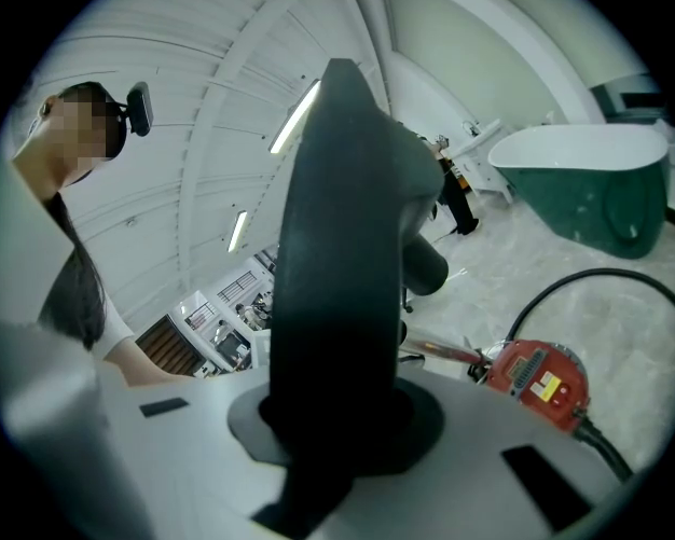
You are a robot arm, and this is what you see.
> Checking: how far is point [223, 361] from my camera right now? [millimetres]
3044
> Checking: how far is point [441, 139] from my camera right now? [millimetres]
1251
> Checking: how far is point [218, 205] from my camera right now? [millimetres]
2336
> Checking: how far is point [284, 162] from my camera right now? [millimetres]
2765
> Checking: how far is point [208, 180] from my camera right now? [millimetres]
1775
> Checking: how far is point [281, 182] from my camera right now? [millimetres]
3313
